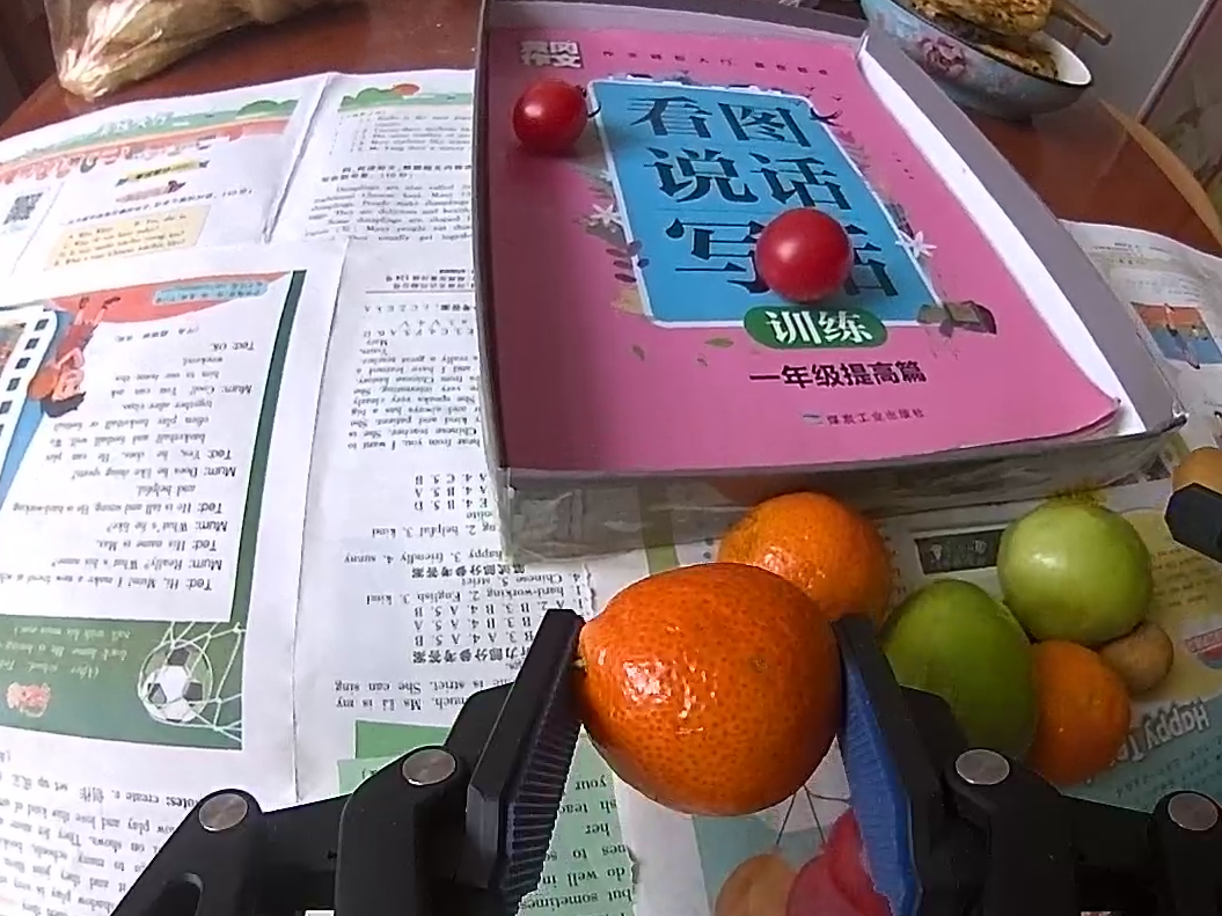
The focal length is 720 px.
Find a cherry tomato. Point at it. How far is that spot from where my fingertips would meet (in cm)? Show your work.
Where the fingertips would meet: pixel (713, 632), depth ~ 13.1 cm
Cherry tomato: pixel (802, 251), depth ~ 22.0 cm
Forward = object depth - fingertip depth = 22.0 - 13.1 = 8.9 cm
Right of the fingertips ~ 2.8 cm
Down from the fingertips ~ -9.6 cm
Distance = sqrt(forward**2 + right**2 + down**2) = sqrt(8.9**2 + 2.8**2 + (-9.6)**2) = 13.4 cm
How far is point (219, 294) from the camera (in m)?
0.196
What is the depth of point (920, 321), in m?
0.249
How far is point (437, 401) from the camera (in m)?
0.194
